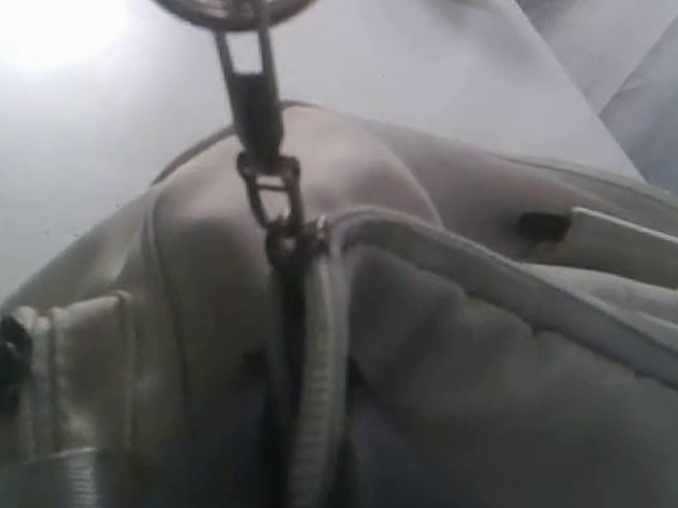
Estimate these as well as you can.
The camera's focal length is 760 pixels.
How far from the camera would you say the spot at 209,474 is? approx. 0.083 m
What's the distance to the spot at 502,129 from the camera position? approx. 0.723 m
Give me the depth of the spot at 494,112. approx. 0.747 m
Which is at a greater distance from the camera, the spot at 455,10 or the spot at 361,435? the spot at 455,10
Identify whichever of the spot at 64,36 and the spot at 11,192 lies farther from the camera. the spot at 64,36
